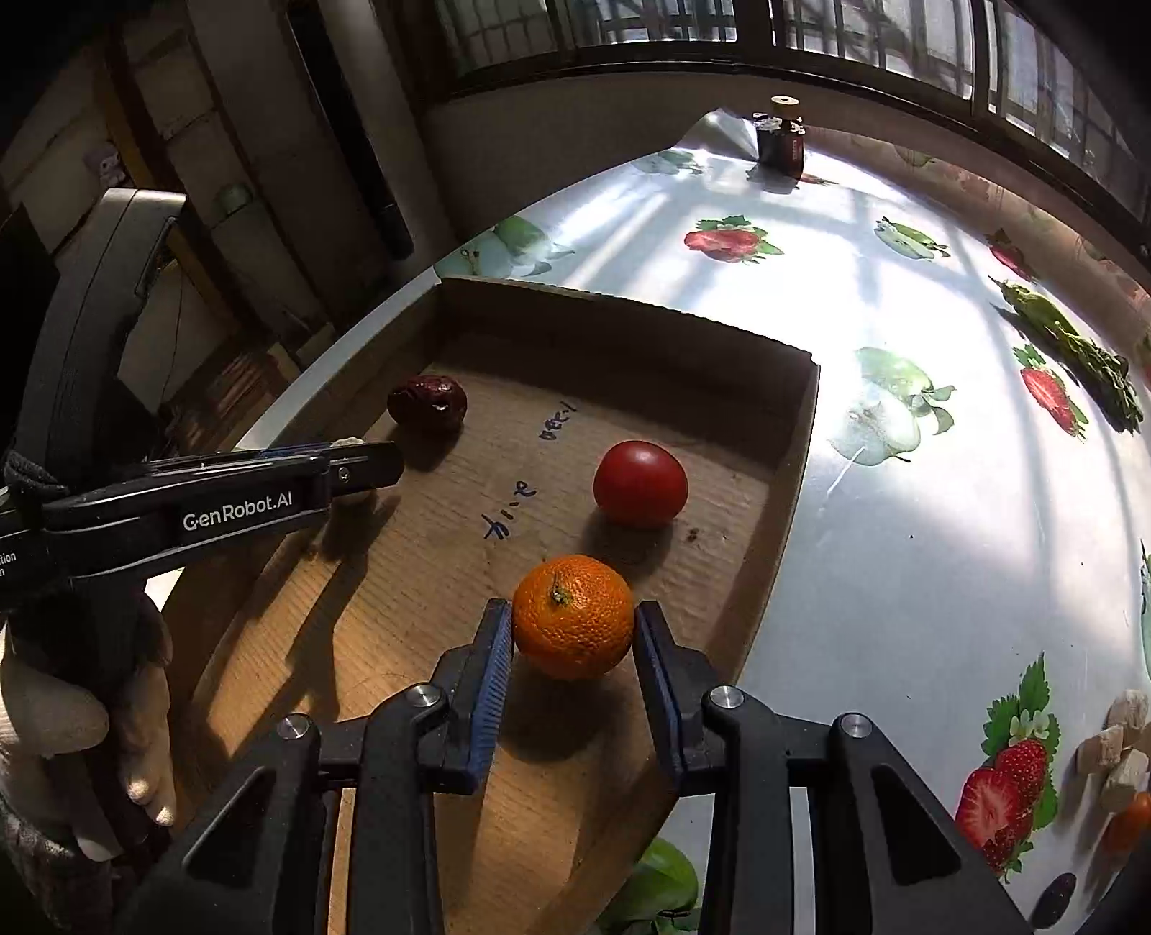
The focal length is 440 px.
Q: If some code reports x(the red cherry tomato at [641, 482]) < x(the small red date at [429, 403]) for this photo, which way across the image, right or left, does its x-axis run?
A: left
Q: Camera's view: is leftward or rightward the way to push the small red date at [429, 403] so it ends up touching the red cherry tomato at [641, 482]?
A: rightward
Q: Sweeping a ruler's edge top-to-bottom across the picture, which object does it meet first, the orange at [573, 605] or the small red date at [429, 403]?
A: the small red date
